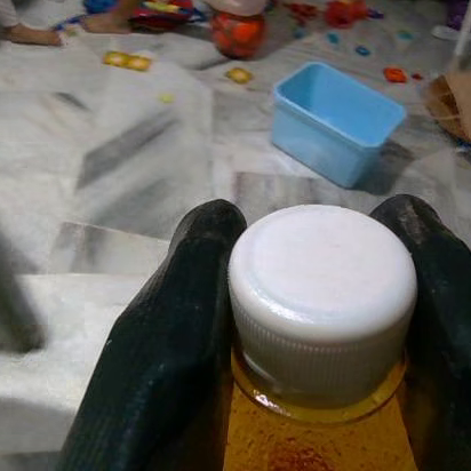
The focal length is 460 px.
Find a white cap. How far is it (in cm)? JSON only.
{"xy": [325, 285], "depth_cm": 6.2}
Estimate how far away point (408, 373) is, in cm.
7.1
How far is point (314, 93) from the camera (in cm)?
132.0
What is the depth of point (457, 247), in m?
0.078
